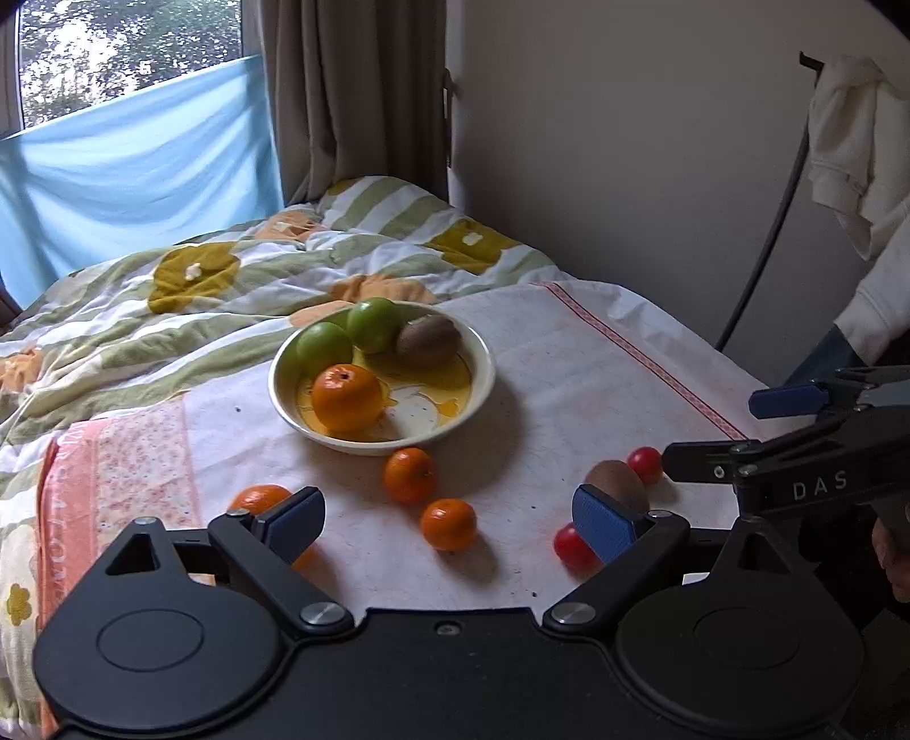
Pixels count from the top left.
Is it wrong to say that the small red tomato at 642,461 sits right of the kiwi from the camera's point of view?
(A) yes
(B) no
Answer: B
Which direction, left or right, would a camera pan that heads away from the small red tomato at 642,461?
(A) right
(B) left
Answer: B
